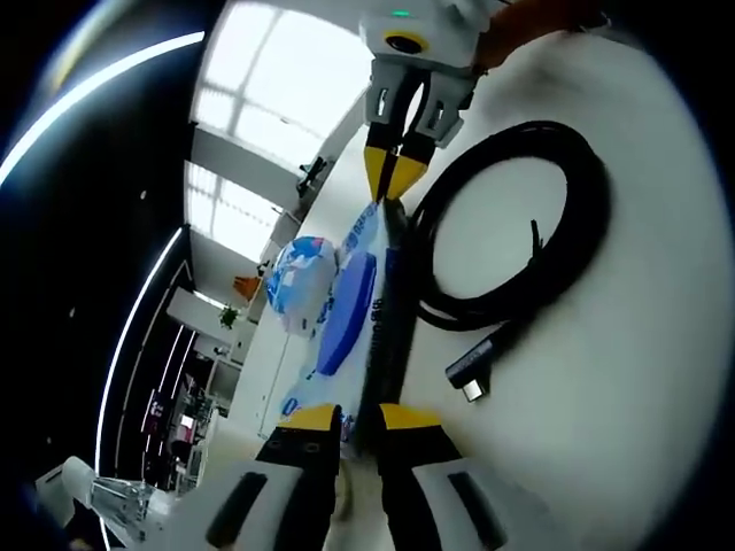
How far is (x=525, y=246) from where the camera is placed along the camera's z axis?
97 mm

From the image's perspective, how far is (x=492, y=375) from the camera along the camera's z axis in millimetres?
89

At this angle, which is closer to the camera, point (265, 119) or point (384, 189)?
point (384, 189)

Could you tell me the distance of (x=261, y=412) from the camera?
0.36 metres

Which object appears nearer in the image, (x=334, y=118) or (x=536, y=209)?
(x=536, y=209)

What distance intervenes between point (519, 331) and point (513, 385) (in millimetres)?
23

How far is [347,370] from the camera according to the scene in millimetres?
161

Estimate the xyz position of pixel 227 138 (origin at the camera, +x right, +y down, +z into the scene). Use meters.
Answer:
(-1.576, -1.757, 2.065)

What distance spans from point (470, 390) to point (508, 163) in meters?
0.14

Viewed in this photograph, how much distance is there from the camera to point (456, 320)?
10.6 centimetres

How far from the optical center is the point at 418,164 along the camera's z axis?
0.588 ft

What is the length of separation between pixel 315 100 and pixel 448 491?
2.54 metres

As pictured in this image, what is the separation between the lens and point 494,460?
0.07 meters

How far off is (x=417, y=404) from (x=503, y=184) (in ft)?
0.46

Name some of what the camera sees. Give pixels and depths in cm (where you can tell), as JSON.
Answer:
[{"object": "wipes pack", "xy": [345, 316], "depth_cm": 18.4}, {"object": "coiled black cable", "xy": [505, 229]}]

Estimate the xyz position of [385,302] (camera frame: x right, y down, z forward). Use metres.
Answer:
(0.013, 0.007, 0.153)

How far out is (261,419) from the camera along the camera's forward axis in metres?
0.34

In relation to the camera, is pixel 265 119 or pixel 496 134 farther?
pixel 265 119
